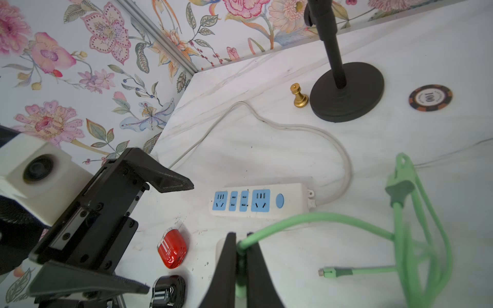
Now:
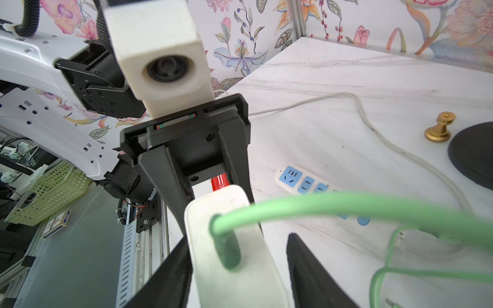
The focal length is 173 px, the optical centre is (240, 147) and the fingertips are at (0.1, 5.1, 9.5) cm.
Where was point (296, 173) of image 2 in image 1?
[223, 194]
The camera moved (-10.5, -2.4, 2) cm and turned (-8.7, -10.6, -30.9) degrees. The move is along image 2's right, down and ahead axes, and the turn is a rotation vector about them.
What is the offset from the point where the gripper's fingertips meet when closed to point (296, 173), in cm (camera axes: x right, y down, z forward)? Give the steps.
Same point in image 1: (223, 194)
Lens distortion: small
Without the rotation = (223, 194) rotated by (8.7, 10.6, 30.9) degrees = (240, 161)
Disparity in x = 240 − 296 = -56 px
Pixels from centre = 240 − 240 = 0 px
Depth = (focal length × move right − pixels from centre × move ahead) ÷ disparity = (173 × (-10.5) − 0 × 2) ÷ (-56) = (-1816.5 − 0) ÷ (-56) = -1816.5 ÷ (-56) = 32.4 cm
Right of the camera ≈ 10.5 cm
Down from the camera ≈ 4.5 cm
Offset = (right, down, depth) − fingertips = (10.5, 4.5, 32.4) − (0.1, 5.1, 9.5) = (10.4, -0.6, 22.9) cm
Between the fingers? no
